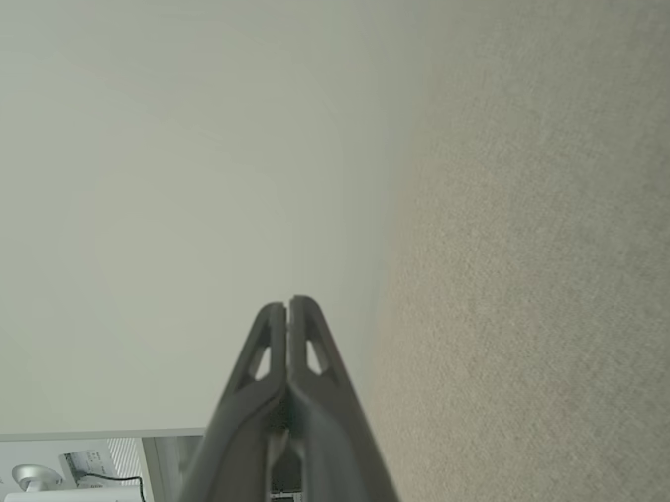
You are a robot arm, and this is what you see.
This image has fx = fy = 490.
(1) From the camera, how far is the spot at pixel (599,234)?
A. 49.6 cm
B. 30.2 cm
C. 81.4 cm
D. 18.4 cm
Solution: D
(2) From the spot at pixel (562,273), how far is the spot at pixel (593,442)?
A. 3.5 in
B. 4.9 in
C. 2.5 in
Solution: C
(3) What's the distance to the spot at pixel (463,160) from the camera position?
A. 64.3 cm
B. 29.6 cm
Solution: B
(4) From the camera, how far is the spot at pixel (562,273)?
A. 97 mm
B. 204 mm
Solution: B
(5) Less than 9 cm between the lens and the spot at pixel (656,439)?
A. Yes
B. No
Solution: B
